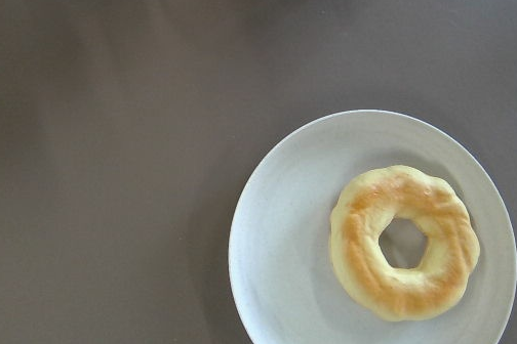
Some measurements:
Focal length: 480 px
Q: Would the centre of the photo get closer to the donut if the donut were nudged slightly leftward?
A: yes
Q: Once the photo is flipped left to right, which side of the frame holds the donut, right or left?
A: left
